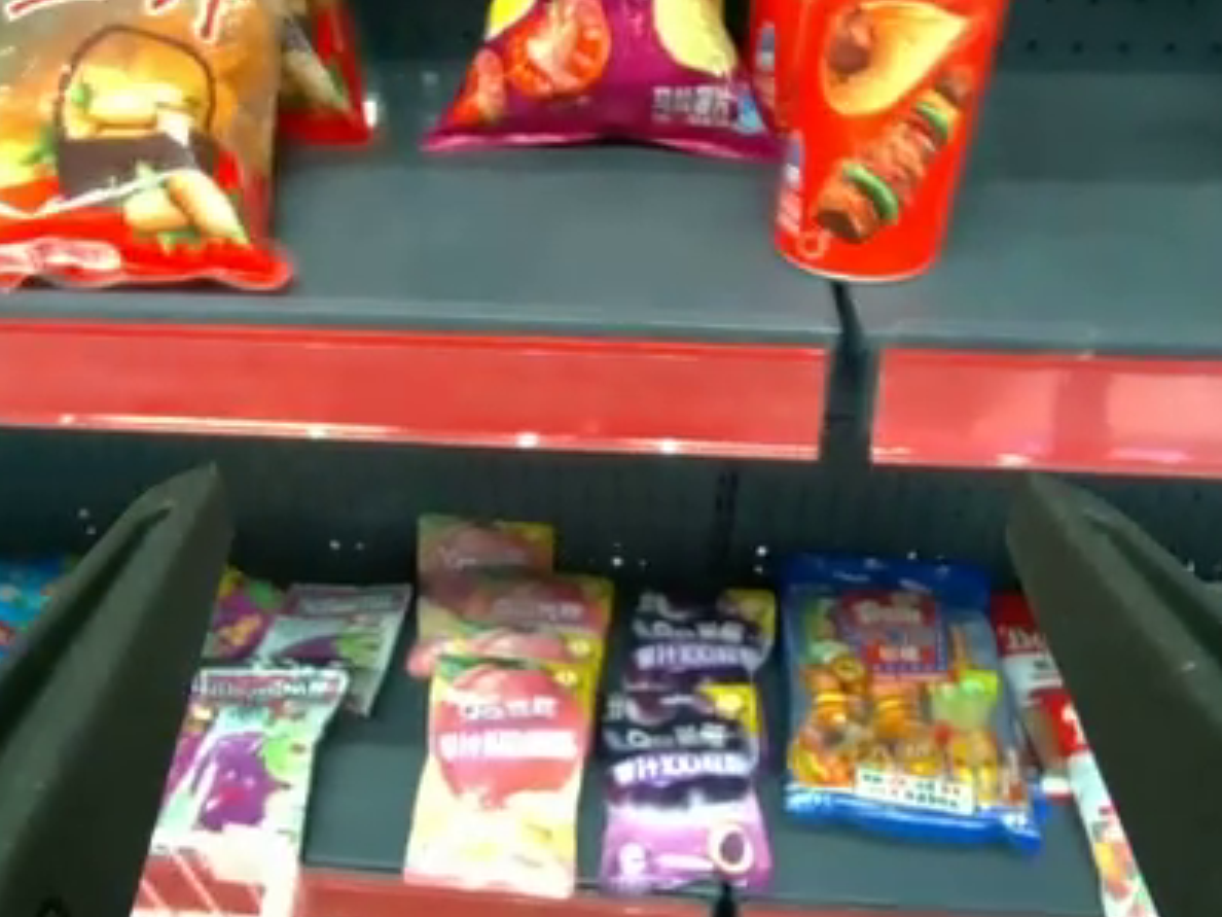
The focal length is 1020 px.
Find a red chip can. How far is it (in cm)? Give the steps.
Position in the image: (899, 35)
Edge pixels: (786, 94), (968, 141)
Apparent size = √((968 − 786)² + (141 − 94)²) = 188 px
Actual size ≈ 6.6 cm
Distance from the camera = focal length × actual size / apparent size = 1020 × 6.6 / 188 = 35.8 cm
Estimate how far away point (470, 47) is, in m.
0.560
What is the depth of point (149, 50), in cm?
38.3
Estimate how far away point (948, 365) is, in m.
0.353
